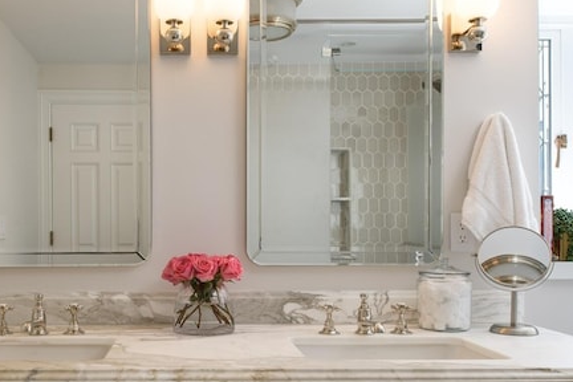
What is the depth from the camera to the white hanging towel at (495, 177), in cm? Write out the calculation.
Opposite edges: (496, 112), (528, 228)
Real span across the line of sight ≈ 36.4 cm
Span in the image = √((528 − 496)² + (228 − 112)²) = 120 px
Focal length ≈ 590 px
Distance from the camera = focal length × real span / span in the image = 590 × 36.4 / 120 = 179.0 cm
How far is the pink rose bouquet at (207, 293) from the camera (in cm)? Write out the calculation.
Opposite edges: (202, 253), (202, 334)
Real span across the line of sight ≈ 22.8 cm
Span in the image = 334 − 253 = 81 px
Distance from the camera = focal length × real span / span in the image = 590 × 22.8 / 81 = 166.1 cm
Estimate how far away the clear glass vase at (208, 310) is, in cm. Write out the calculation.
Opposite edges: (174, 323), (235, 322)
Real span across the line of sight ≈ 17.3 cm
Span in the image = √((235 − 174)² + (323 − 322)²) = 61 px
Distance from the camera = focal length × real span / span in the image = 590 × 17.3 / 61 = 167.3 cm
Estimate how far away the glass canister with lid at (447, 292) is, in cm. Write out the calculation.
Opposite edges: (444, 262), (444, 331)
Real span across the line of sight ≈ 19.9 cm
Span in the image = 331 − 262 = 69 px
Distance from the camera = focal length × real span / span in the image = 590 × 19.9 / 69 = 170.2 cm
